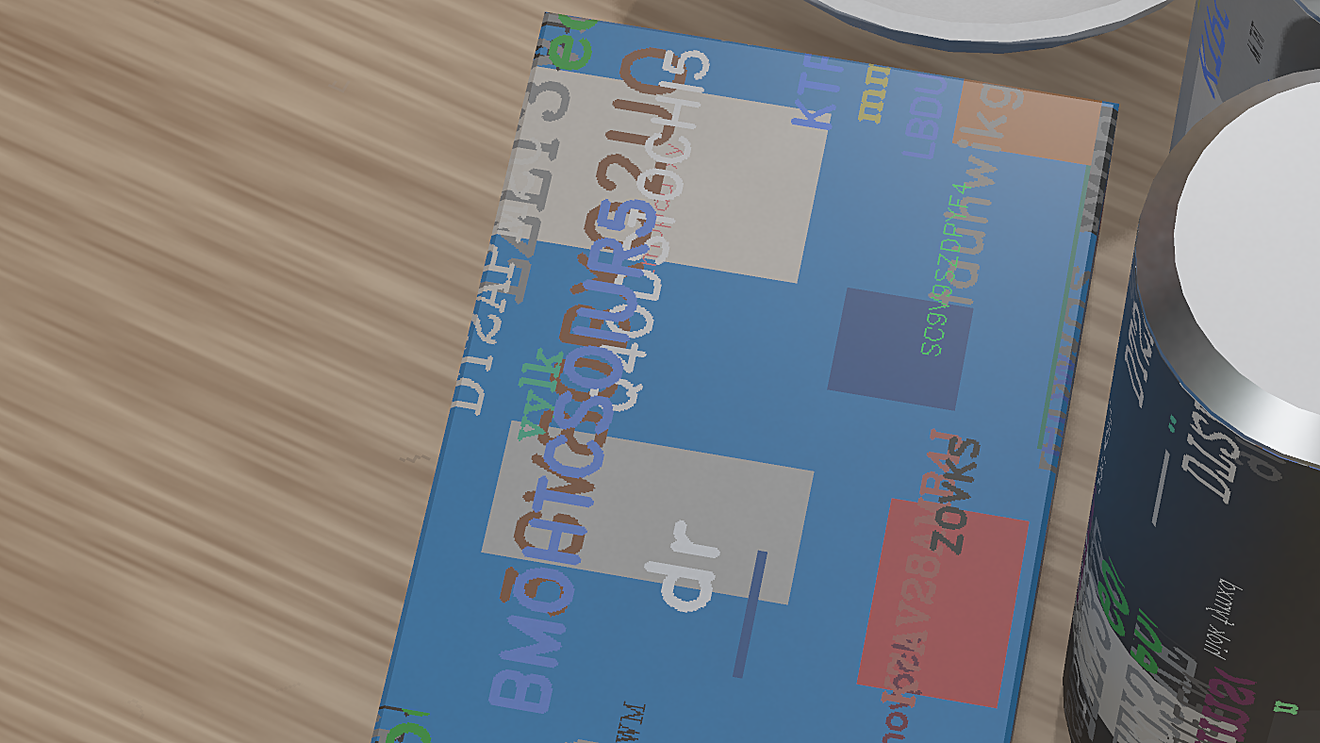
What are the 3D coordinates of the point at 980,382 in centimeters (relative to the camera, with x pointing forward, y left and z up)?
(63.5, -4.3, -0.1)

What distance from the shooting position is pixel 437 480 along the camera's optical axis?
62.9cm

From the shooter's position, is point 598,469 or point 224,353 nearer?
point 598,469

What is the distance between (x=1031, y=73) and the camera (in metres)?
0.700

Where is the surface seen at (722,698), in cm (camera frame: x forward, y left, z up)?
(61.4, -0.8, -4.3)

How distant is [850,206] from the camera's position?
25.49 inches

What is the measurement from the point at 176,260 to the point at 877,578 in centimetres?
12.7

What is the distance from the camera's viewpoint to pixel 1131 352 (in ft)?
1.794

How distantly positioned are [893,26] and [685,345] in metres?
0.063

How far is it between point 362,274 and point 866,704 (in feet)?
0.382

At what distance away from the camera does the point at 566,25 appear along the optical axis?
2.169 ft

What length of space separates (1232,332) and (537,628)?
0.417 feet

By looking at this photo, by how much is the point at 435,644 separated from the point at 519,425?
3.4cm

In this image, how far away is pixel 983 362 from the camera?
636mm

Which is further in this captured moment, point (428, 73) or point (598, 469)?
point (428, 73)

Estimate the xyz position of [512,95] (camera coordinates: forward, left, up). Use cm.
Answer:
(69.9, 2.2, 4.1)

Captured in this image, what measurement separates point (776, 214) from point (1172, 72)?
8.4cm

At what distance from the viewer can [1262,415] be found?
52.6 cm

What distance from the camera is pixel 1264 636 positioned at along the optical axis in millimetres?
569

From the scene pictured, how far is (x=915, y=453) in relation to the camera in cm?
63.0
